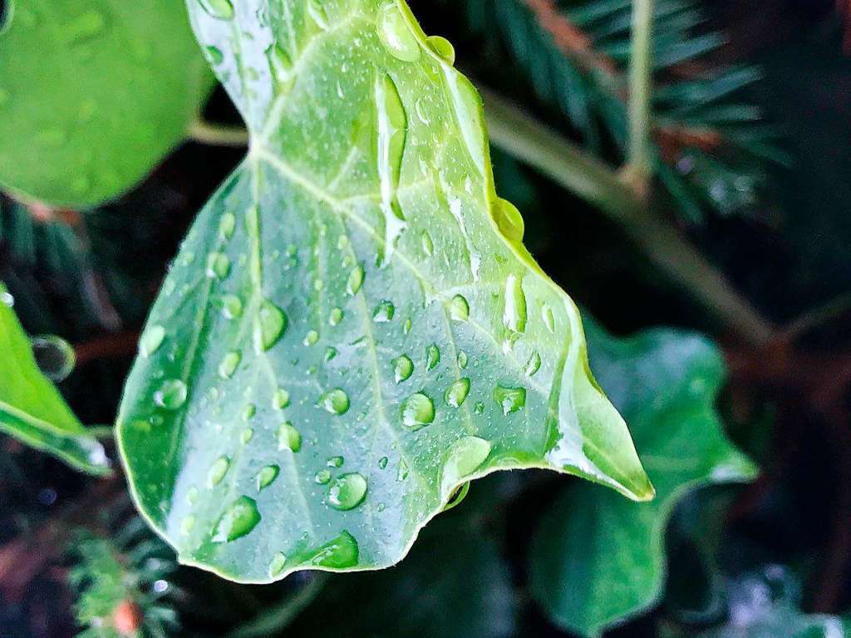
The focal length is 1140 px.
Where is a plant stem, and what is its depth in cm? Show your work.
Location: (623, 214)
Endpoints: (480, 89), (771, 337)
Size in the image = sqrt((771 - 480)**2 + (337 - 89)**2) = 382 px
Real size ~ 4.8 cm
Depth = focal length * real size / size in the image = 1140 * 4.8 / 382 = 14.3 cm
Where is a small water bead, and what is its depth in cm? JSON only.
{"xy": [515, 305], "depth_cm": 9.1}
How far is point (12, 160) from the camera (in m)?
0.116
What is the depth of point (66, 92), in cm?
11.6
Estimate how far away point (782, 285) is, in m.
0.170
